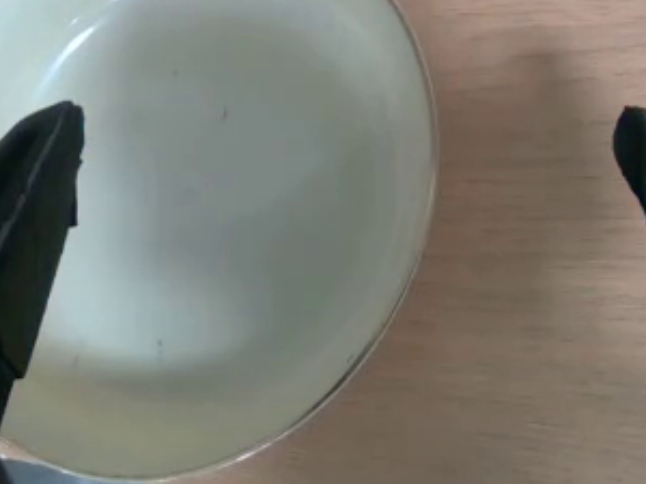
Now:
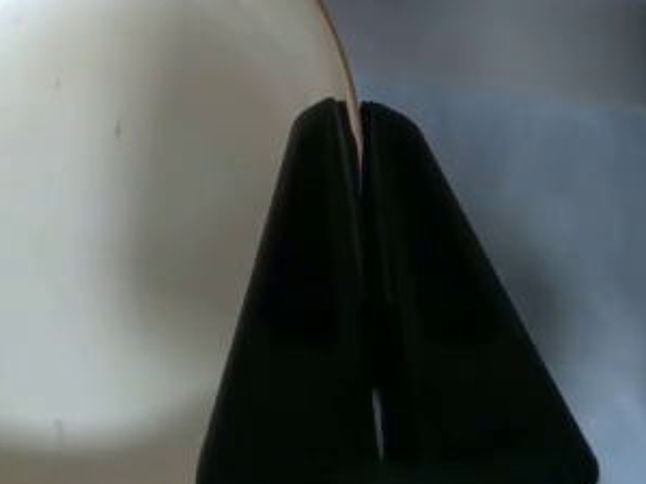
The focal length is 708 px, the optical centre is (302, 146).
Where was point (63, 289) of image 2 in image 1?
out of view
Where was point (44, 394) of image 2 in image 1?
out of view
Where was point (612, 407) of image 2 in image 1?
out of view
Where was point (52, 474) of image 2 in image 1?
out of view
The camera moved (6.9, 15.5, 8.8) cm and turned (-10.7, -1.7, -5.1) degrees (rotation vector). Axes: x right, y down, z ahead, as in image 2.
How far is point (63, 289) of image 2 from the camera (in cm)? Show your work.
In image 1: out of view, so can't triangulate
Depth by eye ≈ 16.6 cm
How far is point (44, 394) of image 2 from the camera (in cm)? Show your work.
In image 1: out of view, so can't triangulate
Depth by eye ≈ 16.3 cm
